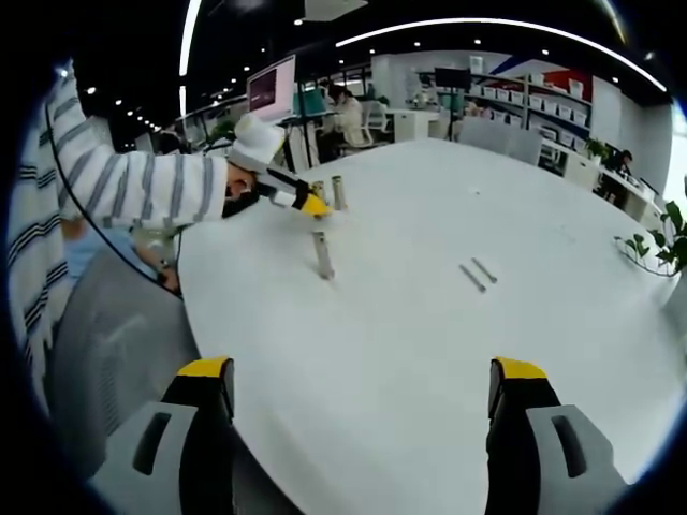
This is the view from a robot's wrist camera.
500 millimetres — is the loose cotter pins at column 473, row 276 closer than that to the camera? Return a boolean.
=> True
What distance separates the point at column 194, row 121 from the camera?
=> The distance from the camera to the point at column 194, row 121 comes out to 3321 millimetres.
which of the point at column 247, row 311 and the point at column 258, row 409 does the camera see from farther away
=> Of the two, the point at column 247, row 311 and the point at column 258, row 409, the farther is the point at column 247, row 311.
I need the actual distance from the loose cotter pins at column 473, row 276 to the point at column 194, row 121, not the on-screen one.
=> The real-world distance between the loose cotter pins at column 473, row 276 and the point at column 194, row 121 is approximately 5651 millimetres.
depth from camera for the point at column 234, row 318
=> The depth of the point at column 234, row 318 is 247 millimetres.
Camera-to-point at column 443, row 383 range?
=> From where the picture was taken, the point at column 443, row 383 is about 170 millimetres away.
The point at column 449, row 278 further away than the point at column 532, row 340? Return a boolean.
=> True
